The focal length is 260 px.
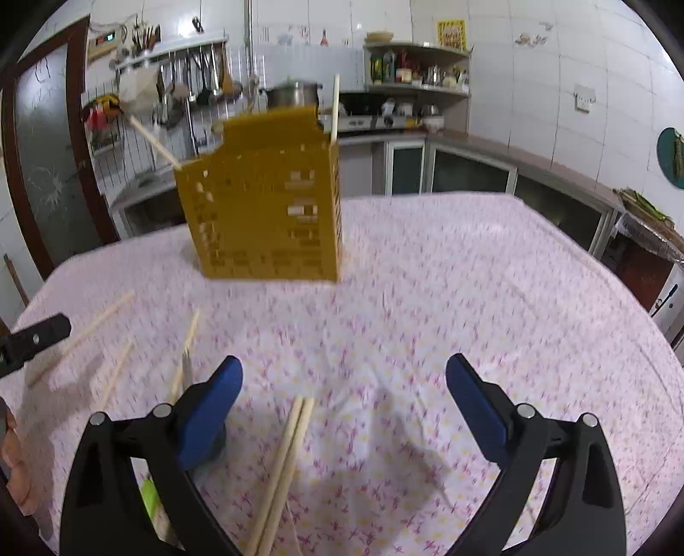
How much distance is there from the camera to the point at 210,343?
196mm

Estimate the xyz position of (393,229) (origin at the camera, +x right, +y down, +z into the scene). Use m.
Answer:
(0.066, -0.067, 0.333)

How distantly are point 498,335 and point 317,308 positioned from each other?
15.7cm

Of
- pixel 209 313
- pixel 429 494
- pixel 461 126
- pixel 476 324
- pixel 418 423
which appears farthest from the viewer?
pixel 461 126

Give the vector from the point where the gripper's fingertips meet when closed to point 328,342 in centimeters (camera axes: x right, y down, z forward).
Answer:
(-1.1, 1.0, 6.8)

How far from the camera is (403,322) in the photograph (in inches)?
8.24

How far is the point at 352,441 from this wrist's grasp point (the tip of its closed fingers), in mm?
59

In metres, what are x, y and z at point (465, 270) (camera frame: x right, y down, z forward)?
(0.130, -0.011, 0.258)

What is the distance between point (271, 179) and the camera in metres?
0.200

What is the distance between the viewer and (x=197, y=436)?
0.064 m

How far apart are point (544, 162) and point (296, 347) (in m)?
1.482

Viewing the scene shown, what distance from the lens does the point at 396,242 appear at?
306 millimetres

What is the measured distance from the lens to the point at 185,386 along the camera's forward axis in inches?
6.35

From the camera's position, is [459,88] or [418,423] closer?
[418,423]

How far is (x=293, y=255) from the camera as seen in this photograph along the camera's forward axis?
0.243 metres

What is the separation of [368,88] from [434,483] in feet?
6.598

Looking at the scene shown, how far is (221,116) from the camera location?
1.069 m

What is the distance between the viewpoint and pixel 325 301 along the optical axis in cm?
23.4

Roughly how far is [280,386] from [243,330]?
0.211 ft

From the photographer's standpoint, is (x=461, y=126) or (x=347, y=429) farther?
(x=461, y=126)

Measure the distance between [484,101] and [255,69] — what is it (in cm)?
146.0

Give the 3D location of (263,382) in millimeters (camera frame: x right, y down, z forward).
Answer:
(-55, 71, 169)

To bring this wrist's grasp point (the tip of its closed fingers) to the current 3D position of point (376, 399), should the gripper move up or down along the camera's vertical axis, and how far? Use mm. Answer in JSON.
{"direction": "down", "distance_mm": 40}

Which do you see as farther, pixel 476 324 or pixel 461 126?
pixel 461 126

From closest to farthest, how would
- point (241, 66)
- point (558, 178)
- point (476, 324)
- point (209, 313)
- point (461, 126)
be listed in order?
point (476, 324) → point (209, 313) → point (558, 178) → point (241, 66) → point (461, 126)

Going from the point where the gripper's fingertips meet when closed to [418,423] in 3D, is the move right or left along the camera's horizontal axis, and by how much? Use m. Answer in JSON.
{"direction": "right", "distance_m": 0.046}

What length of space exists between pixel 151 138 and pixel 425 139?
141.9 cm
